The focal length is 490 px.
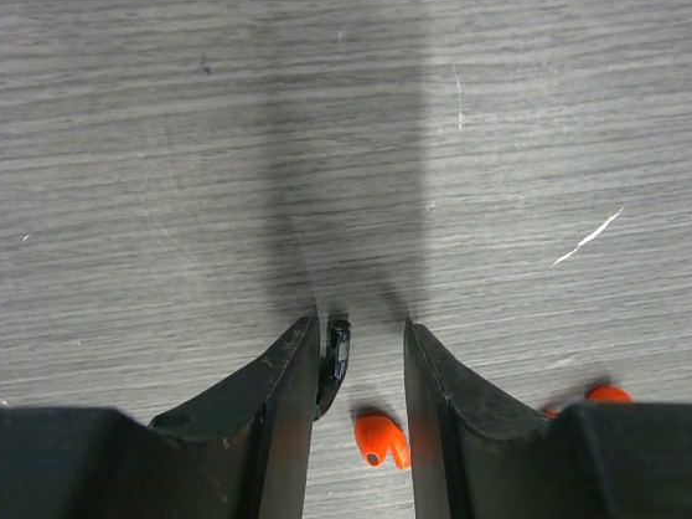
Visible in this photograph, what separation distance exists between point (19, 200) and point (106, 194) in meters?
0.02

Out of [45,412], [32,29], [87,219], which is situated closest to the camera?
[45,412]

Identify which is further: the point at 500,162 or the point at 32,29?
the point at 500,162

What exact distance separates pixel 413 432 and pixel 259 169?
7.7 centimetres

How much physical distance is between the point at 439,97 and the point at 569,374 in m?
0.11

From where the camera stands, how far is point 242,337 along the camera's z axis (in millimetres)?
150

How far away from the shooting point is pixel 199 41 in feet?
0.37

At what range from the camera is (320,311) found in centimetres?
14.8

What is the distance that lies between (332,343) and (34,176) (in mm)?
90

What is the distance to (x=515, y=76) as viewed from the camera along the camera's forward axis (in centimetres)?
12.0

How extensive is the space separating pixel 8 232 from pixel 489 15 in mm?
132

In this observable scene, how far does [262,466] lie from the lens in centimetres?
7.0

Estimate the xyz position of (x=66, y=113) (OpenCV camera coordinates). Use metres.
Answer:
(-0.065, -0.034, 0.116)

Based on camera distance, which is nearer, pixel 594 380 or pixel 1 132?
pixel 1 132

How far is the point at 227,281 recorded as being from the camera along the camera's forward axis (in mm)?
140

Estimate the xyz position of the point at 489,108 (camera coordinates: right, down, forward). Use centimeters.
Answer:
(3.7, -3.8, 12.3)

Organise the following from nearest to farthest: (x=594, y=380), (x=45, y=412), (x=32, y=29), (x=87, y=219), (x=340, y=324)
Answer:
(x=45, y=412) → (x=32, y=29) → (x=87, y=219) → (x=340, y=324) → (x=594, y=380)

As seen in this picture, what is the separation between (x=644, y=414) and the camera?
34 millimetres

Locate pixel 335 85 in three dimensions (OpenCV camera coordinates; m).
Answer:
(-0.002, -0.042, 0.118)

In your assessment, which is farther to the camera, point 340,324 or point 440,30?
point 340,324

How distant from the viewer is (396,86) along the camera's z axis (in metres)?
0.12

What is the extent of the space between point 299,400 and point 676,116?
0.12 m

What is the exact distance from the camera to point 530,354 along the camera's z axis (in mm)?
163
